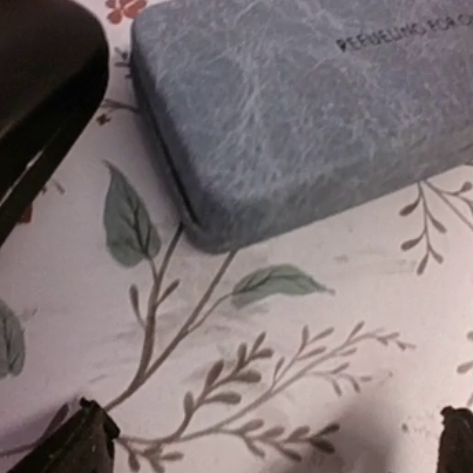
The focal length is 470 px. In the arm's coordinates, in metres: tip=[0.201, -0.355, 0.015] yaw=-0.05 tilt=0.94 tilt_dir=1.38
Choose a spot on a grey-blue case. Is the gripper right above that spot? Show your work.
Grey-blue case: pixel (299, 96)
Spot straight below the gripper: (265, 435)
Offset right in the picture ≈ 0.001 m
Offset up in the picture ≈ 0.072 m
Picture right, in the arm's axes = (cos(yaw), sin(yaw)) = (cos(-0.05), sin(-0.05)) = (0.999, -0.050)
Picture up, in the arm's axes = (-sin(yaw), cos(yaw)) = (0.050, 0.999)
Move = offset right × picture right + offset up × picture up = 0.001 × (0.999, -0.050) + 0.072 × (0.050, 0.999) = (0.005, 0.072) m
Goal = tip + move = (0.201, -0.355) + (0.005, 0.072) = (0.206, -0.283) m
Length of the move = √(0.005² + 0.072²) = 0.072 m
Lined up (within 0.02 m)? 0.072 ≥ 0.02, so no
